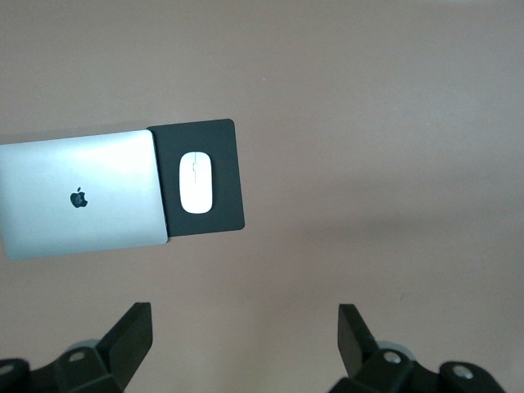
(1) Is the white mouse wider than 0.02 m in width?
Solution: Yes
(2) In this wrist-camera shot, is the white mouse to the right or the left of the laptop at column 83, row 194?
Solution: right
